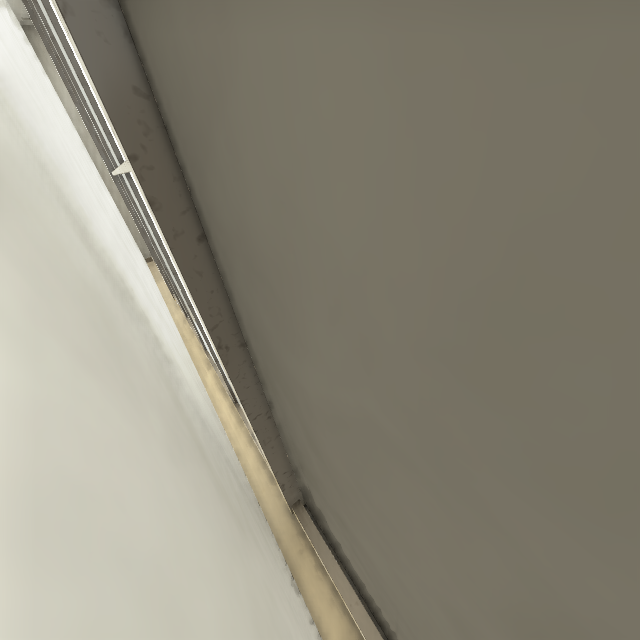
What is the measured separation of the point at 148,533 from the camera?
0.564 ft

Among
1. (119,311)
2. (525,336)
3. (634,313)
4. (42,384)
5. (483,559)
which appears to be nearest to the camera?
(634,313)

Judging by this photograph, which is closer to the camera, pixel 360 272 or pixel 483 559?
pixel 360 272

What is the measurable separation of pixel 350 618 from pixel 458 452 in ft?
4.456

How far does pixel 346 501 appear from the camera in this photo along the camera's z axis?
0.560 m

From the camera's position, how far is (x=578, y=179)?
8.5 centimetres

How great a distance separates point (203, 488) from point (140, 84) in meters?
0.653

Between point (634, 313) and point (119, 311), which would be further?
point (119, 311)

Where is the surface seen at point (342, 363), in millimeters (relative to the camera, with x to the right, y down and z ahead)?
(25, 48, 287)

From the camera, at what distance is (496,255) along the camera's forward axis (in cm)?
11.4

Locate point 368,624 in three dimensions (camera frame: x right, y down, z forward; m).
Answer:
(0.177, 1.109, 0.942)

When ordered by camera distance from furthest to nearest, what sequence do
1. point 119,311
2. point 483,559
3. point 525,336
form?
1. point 119,311
2. point 483,559
3. point 525,336

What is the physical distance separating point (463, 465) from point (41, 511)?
0.238 metres

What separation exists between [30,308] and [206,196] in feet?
1.124

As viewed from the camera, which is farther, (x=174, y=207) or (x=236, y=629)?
(x=174, y=207)

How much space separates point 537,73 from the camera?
82 mm

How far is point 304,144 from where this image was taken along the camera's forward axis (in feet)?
0.611

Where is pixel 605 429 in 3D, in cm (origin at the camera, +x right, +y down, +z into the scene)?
(12.0, 4.6, 10.9)

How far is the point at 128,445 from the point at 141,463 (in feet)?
0.067

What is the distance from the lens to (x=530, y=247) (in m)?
0.103

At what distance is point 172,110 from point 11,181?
24.8 cm

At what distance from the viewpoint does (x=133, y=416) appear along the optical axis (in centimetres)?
25.3

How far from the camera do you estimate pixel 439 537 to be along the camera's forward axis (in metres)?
0.274
